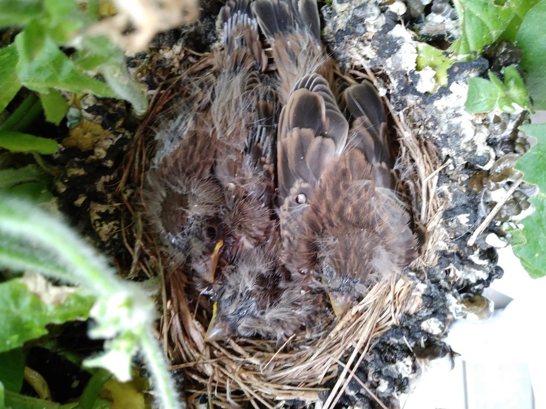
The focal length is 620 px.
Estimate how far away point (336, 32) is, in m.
0.187
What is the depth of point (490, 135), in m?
0.168
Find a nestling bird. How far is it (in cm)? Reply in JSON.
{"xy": [262, 299], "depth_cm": 19.6}
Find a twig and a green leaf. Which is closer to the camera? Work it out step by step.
Twig: pixel (493, 213), depth ≈ 16.9 cm
Green leaf: pixel (50, 66), depth ≈ 13.5 cm
Depths: 13.5 < 16.9
Answer: green leaf
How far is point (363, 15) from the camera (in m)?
0.175
